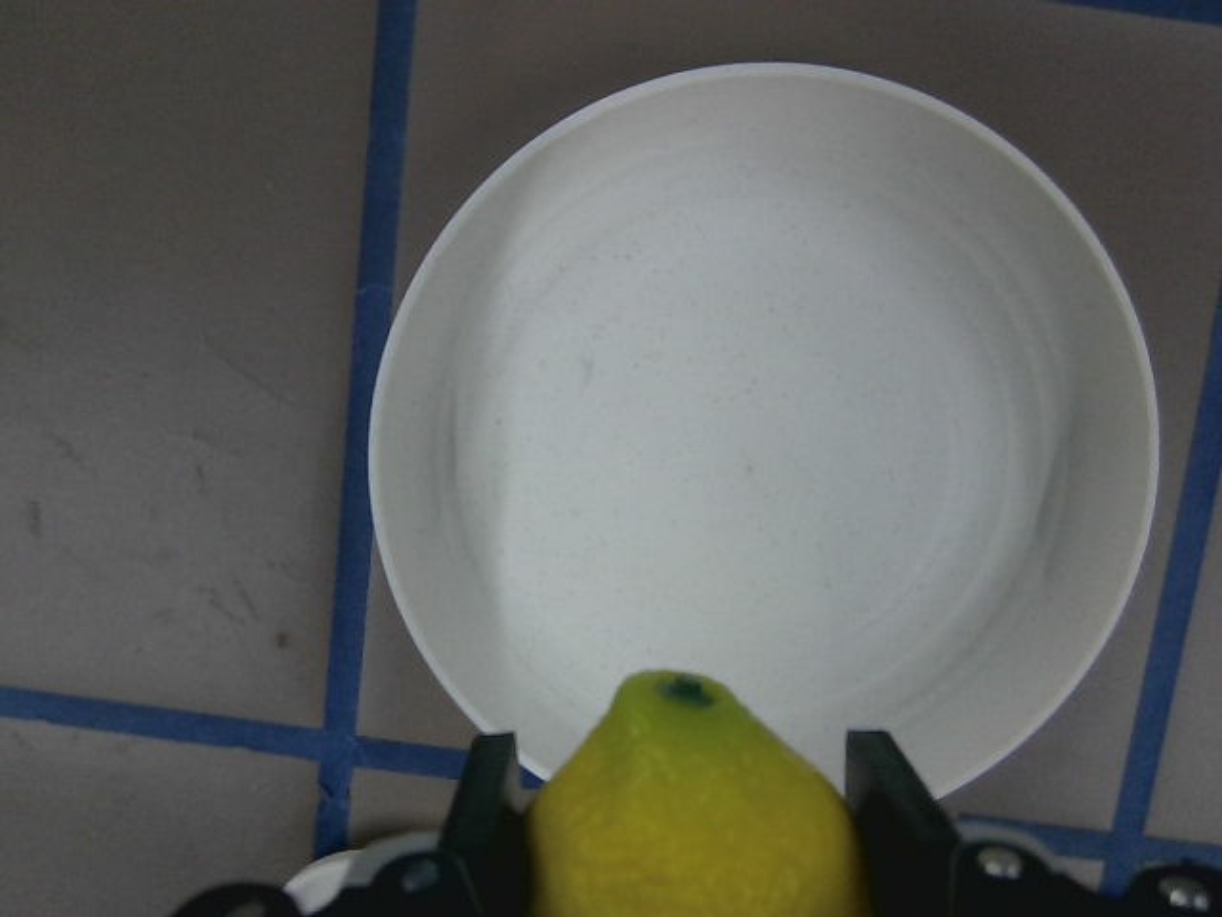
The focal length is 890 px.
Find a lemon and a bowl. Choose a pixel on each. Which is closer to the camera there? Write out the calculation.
Lemon: at (680, 810), depth ~ 12.1 cm
Bowl: at (766, 390), depth ~ 24.3 cm
Depths: 12.1 < 24.3
Closer: lemon
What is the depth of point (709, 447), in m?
0.245
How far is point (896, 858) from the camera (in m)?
0.126
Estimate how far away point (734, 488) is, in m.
0.247
